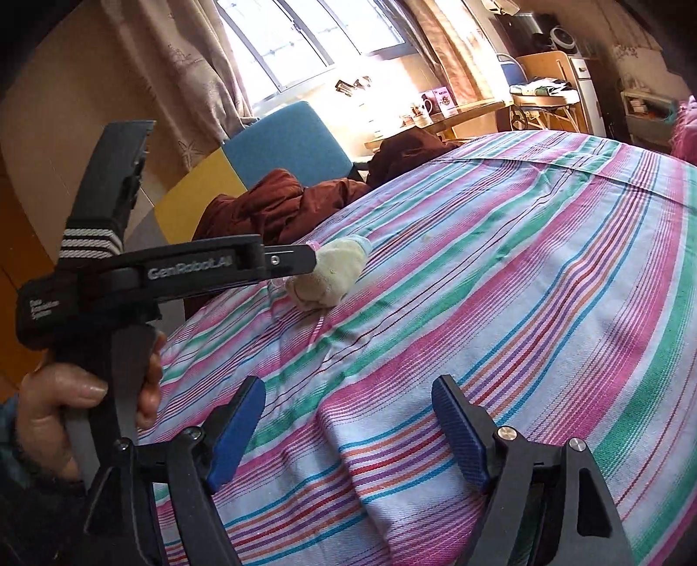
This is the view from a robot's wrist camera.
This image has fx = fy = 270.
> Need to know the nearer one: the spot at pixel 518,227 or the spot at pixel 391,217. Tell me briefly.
Should be the spot at pixel 518,227.
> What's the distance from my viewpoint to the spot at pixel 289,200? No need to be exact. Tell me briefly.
That's 0.41 m.
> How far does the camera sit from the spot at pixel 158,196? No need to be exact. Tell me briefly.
Depth: 0.98 m.
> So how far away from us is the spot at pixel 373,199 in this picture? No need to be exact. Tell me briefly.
About 0.40 m from the camera.
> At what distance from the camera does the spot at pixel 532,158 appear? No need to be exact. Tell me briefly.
0.25 m from the camera.
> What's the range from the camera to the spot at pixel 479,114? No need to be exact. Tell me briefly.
0.67 m, roughly.
